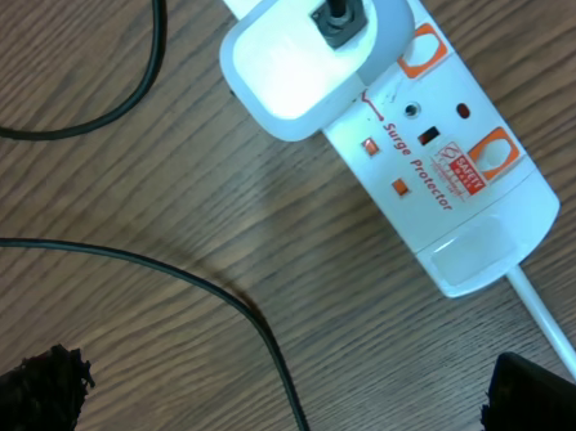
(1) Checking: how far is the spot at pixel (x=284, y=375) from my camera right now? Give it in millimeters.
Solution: Around 240 millimeters.
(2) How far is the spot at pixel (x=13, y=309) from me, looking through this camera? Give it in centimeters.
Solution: Around 26.2 centimeters.
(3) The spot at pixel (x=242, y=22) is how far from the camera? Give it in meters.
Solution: Around 0.159 meters.
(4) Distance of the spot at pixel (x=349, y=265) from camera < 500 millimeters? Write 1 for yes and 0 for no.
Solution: 1
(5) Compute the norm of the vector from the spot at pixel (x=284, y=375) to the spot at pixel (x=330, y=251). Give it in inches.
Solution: Around 3.1 inches.
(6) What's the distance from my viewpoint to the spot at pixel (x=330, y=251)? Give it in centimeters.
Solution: Around 22.5 centimeters.
